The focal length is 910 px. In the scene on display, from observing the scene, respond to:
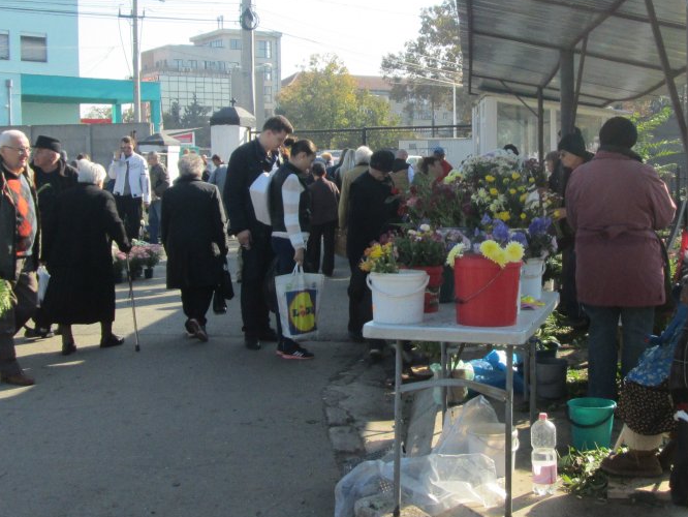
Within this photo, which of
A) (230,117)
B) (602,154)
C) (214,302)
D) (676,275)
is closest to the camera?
(602,154)

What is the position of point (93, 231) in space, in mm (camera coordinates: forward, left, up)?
(7931, 2116, 240)

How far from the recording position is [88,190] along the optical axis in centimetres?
801

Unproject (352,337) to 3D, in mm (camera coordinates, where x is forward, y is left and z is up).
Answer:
(8612, -90, -738)

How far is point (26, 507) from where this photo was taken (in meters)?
4.80

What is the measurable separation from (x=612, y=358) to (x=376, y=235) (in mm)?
3219

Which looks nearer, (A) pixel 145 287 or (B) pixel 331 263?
(B) pixel 331 263

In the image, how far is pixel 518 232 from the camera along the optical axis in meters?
4.39

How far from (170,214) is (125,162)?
6.76 meters

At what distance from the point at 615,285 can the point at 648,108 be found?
324 inches

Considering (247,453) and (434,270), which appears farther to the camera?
(247,453)

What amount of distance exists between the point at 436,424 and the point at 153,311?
576 centimetres

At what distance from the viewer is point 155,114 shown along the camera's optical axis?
4150cm

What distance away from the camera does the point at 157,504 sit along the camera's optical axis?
4809 mm

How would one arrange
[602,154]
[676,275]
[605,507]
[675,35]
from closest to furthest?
[605,507] → [602,154] → [676,275] → [675,35]

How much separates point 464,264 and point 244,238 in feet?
13.0

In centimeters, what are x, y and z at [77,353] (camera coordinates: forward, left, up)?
(838, 235, -83)

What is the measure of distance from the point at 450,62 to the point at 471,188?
39680 mm

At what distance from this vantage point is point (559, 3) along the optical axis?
6458 mm

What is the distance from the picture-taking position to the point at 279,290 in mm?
7311

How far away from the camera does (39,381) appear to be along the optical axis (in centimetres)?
736

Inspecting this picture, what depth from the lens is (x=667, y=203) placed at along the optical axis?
488cm

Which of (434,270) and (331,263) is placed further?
(331,263)
